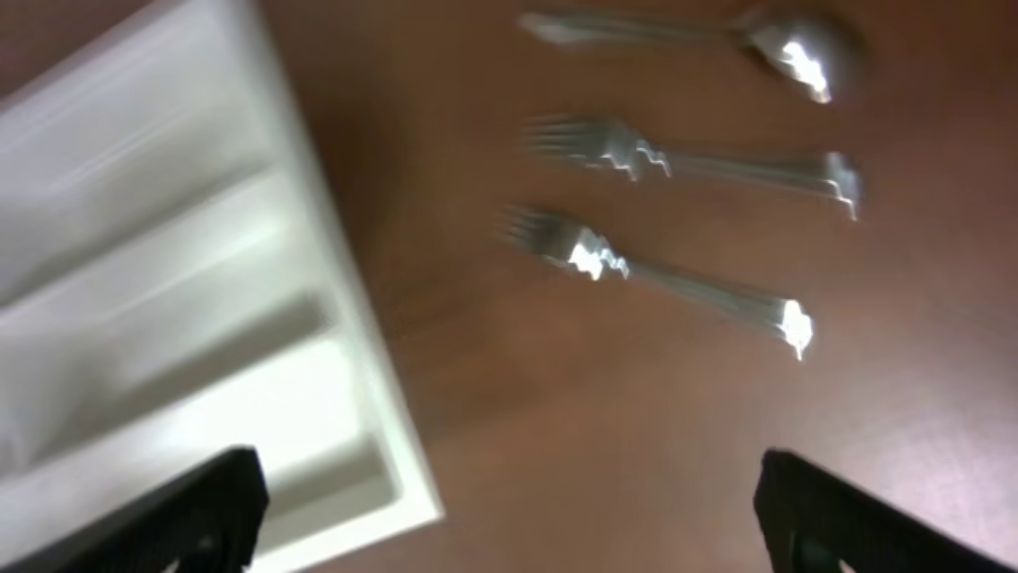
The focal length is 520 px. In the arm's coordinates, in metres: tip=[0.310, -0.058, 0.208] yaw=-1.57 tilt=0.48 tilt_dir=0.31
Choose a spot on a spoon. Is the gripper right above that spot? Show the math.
Spoon: pixel (807, 45)
Where the gripper would land: (563, 352)
Error right in the picture ≈ 0.137 m
Error up in the picture ≈ 0.175 m
Picture right, in the arm's axes = (cos(yaw), sin(yaw)) = (cos(-1.57), sin(-1.57)) = (0.001, -1.000)
Picture up, in the arm's axes = (-sin(yaw), cos(yaw)) = (1.000, 0.001)
Move = error right × picture right + error up × picture up = 0.137 × (0.001, -1.000) + 0.175 × (1.000, 0.001) = (0.175, -0.137) m
Goal = tip + move = (0.310, -0.058) + (0.175, -0.137) = (0.485, -0.195) m
Length of the move = √(0.175² + (-0.137)²) = 0.222 m
Lined up (within 0.02 m)? 0.222 ≥ 0.02, so no
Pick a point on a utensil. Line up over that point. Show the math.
Utensil: pixel (557, 237)
Where the gripper would land: (563, 352)
Error right in the picture ≈ -0.004 m
Error up in the picture ≈ 0.069 m
Picture right, in the arm's axes = (cos(yaw), sin(yaw)) = (cos(-1.57), sin(-1.57)) = (0.001, -1.000)
Picture up, in the arm's axes = (-sin(yaw), cos(yaw)) = (1.000, 0.001)
Move = error right × picture right + error up × picture up = -0.004 × (0.001, -1.000) + 0.069 × (1.000, 0.001) = (0.069, 0.004) m
Goal = tip + move = (0.310, -0.058) + (0.069, 0.004) = (0.379, -0.054) m
Length of the move = √(0.069² + 0.004²) = 0.069 m
Lined up already (within 0.02 m)? 0.069 ≥ 0.02, so no
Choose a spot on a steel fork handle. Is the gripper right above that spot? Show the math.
Steel fork handle: pixel (769, 311)
Where the gripper would land: (563, 352)
Error right in the picture ≈ 0.116 m
Error up in the picture ≈ 0.025 m
Picture right, in the arm's axes = (cos(yaw), sin(yaw)) = (cos(-1.57), sin(-1.57)) = (0.001, -1.000)
Picture up, in the arm's axes = (-sin(yaw), cos(yaw)) = (1.000, 0.001)
Move = error right × picture right + error up × picture up = 0.116 × (0.001, -1.000) + 0.025 × (1.000, 0.001) = (0.025, -0.116) m
Goal = tip + move = (0.310, -0.058) + (0.025, -0.116) = (0.335, -0.174) m
Length of the move = √(0.025² + (-0.116)²) = 0.119 m
Lined up (within 0.02 m)? 0.119 ≥ 0.02, so no
